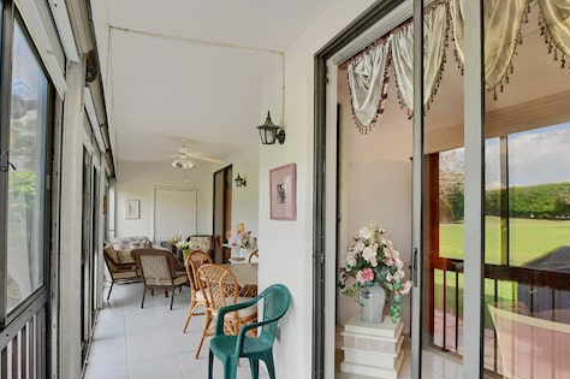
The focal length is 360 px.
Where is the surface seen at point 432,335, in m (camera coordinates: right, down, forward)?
(0.84, 0.83, 1.91)

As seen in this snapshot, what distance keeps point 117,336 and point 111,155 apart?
3870mm

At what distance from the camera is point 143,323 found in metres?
4.44

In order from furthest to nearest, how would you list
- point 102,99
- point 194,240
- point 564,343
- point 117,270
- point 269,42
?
1. point 194,240
2. point 117,270
3. point 102,99
4. point 269,42
5. point 564,343

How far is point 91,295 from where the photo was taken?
420cm

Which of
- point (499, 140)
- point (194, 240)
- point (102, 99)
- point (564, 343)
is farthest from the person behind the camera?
point (194, 240)

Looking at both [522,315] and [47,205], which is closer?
[522,315]

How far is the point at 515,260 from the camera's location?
63.6 inches

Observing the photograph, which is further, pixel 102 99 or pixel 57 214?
pixel 102 99

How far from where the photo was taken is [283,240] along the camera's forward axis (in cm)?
269

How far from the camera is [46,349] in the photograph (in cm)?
205

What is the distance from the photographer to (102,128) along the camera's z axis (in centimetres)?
460

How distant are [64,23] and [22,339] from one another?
1526 mm

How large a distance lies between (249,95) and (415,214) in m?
2.58

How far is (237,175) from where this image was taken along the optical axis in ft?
23.6

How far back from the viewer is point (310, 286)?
7.69 ft

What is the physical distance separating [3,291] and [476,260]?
1727 millimetres

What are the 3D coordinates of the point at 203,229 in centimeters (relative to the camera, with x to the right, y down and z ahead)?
(-207, 105, 941)

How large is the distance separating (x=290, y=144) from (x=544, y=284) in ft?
6.06

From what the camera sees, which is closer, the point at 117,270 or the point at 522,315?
the point at 522,315

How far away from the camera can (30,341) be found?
5.81 ft

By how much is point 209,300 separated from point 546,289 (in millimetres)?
2753

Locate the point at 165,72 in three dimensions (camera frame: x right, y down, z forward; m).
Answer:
(-1.01, -0.99, 3.27)
